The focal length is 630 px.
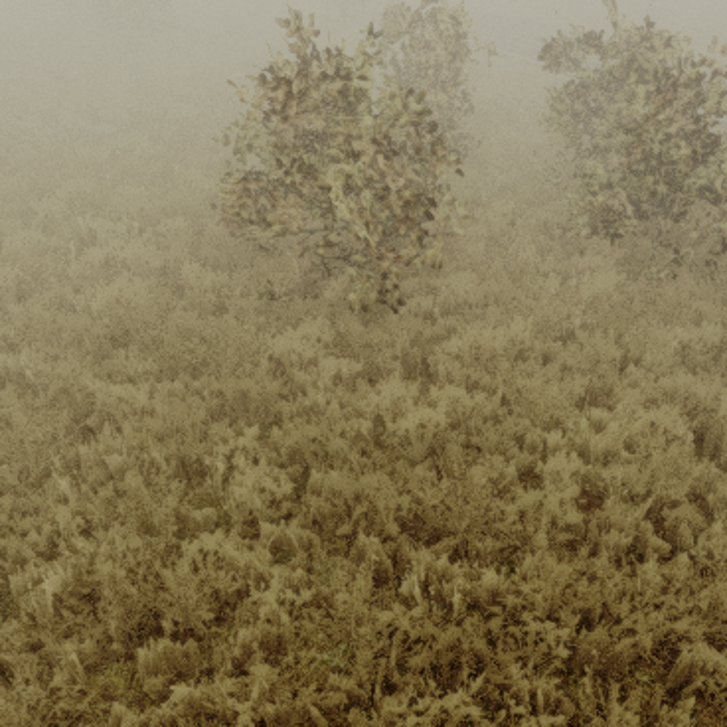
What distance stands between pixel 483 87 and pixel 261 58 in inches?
259

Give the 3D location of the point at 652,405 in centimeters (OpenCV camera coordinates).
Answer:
(278, 43, 586)

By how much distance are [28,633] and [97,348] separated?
10.5ft

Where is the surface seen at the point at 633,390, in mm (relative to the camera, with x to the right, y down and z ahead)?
(2701, 289, 6135)

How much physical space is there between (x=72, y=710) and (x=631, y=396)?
5340 mm

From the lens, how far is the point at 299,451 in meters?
5.57

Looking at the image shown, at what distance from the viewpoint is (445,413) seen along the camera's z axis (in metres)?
5.97

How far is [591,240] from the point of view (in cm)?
863

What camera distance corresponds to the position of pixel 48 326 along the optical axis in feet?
22.9

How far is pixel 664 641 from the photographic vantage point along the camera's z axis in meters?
4.01

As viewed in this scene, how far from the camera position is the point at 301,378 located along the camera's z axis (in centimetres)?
644

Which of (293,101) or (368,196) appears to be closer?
(293,101)

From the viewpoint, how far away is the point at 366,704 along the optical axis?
3.74 metres

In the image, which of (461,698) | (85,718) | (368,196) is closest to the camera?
(461,698)

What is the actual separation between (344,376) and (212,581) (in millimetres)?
2697

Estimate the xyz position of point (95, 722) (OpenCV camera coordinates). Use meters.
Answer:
(-1.63, 2.21, 3.74)

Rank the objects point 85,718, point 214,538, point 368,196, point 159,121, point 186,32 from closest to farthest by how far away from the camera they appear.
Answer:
point 85,718 < point 214,538 < point 368,196 < point 159,121 < point 186,32

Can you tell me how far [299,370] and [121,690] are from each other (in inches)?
141

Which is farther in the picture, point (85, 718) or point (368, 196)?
point (368, 196)

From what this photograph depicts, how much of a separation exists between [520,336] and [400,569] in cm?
310

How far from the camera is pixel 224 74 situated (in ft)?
63.3

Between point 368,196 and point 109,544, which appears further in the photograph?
point 368,196
